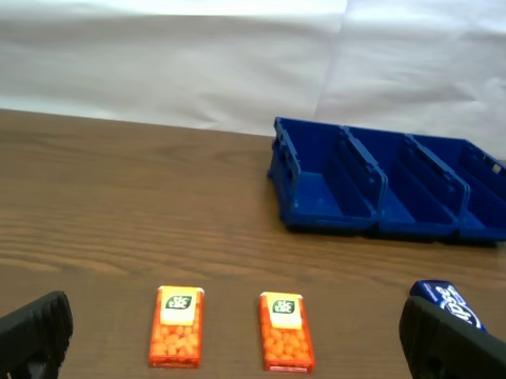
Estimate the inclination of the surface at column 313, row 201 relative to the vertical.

89°.

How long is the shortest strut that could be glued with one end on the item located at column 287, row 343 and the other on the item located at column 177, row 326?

4.7 cm.

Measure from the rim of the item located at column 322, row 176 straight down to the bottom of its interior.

7.8 cm.

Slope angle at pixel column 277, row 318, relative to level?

4°.

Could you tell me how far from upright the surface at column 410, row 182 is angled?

1°.

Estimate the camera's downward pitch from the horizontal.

32°.

